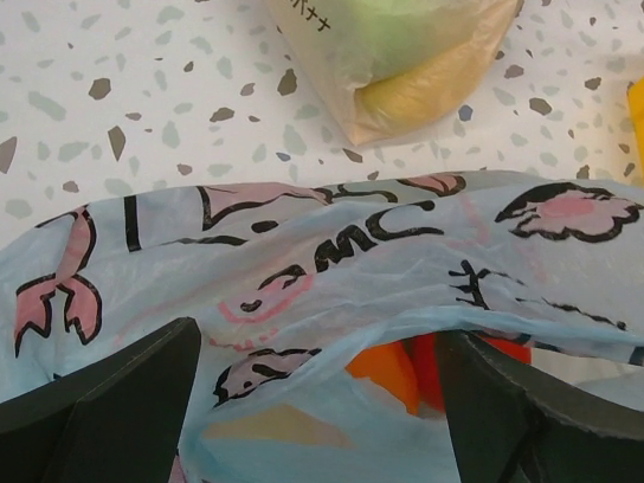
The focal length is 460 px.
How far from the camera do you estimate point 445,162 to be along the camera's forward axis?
1.210 feet

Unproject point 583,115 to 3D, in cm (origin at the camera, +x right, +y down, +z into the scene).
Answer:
(22.9, -11.1, 39.6)

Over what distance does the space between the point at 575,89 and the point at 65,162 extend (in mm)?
421

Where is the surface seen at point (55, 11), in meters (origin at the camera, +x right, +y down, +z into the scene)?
(-0.204, -0.176, 0.362)

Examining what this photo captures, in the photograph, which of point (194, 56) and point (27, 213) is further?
point (194, 56)

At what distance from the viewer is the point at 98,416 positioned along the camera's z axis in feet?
0.294

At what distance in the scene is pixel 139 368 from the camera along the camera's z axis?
106mm

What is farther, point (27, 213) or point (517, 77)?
point (517, 77)

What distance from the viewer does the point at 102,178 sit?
334mm

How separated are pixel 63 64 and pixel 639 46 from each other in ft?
1.640

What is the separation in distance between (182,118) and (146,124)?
27mm

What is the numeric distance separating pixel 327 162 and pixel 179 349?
247 mm

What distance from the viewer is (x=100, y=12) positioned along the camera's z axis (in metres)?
0.366

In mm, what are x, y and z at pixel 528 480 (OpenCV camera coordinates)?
(37, 43, 80)

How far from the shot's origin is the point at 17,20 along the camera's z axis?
356 millimetres

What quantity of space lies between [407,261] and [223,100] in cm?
25.4

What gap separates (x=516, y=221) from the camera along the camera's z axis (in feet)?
0.549

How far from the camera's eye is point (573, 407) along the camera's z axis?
0.251ft

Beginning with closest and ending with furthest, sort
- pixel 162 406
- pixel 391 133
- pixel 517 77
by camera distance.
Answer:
pixel 162 406
pixel 391 133
pixel 517 77

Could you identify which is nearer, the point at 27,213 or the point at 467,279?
the point at 467,279

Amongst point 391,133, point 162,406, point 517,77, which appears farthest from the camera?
point 517,77

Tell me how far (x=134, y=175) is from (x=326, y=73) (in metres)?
0.154

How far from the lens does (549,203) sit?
17.3cm
